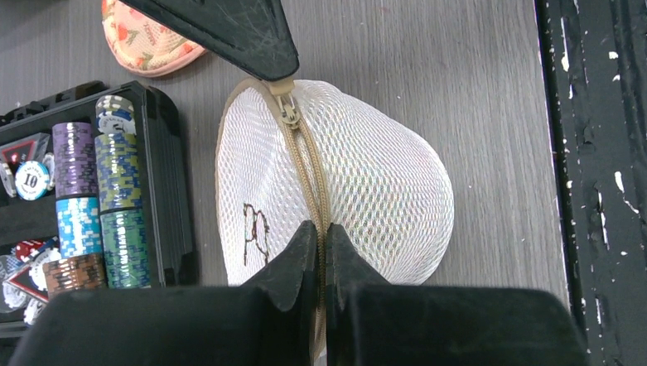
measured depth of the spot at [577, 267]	245 mm.
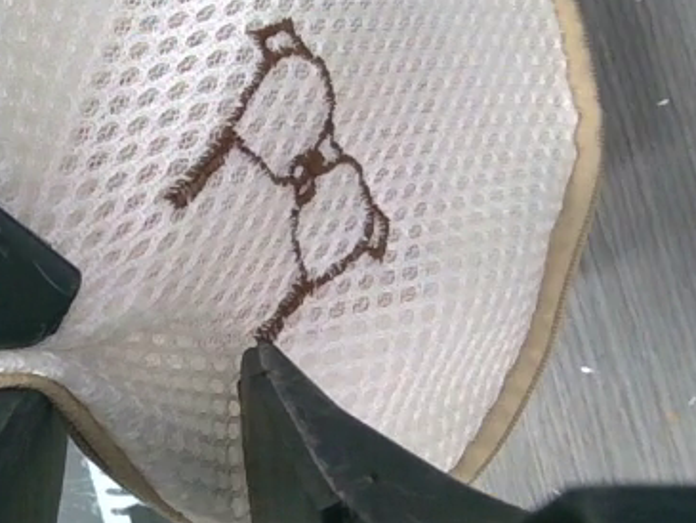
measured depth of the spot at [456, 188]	190 mm.
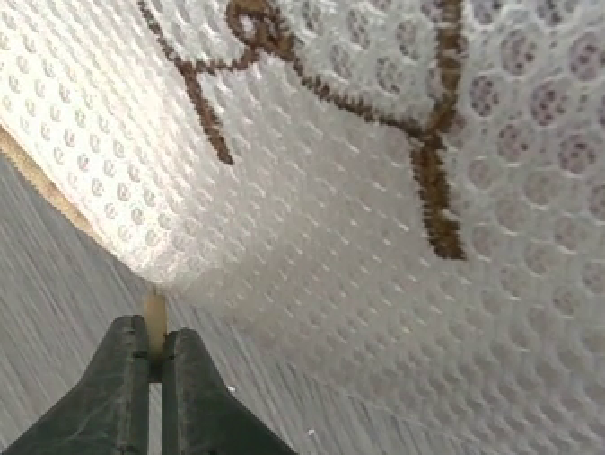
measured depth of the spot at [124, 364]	116 mm.
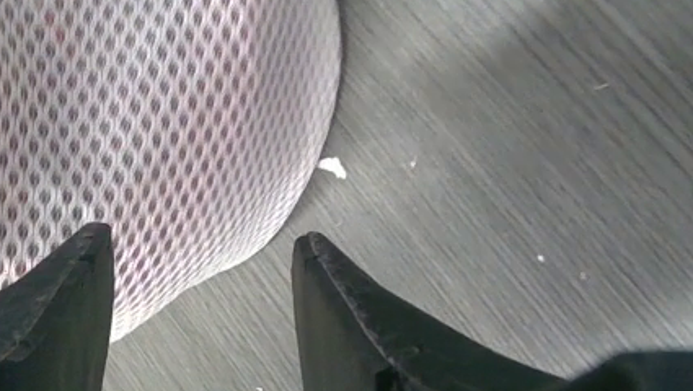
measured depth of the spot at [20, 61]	145 mm.
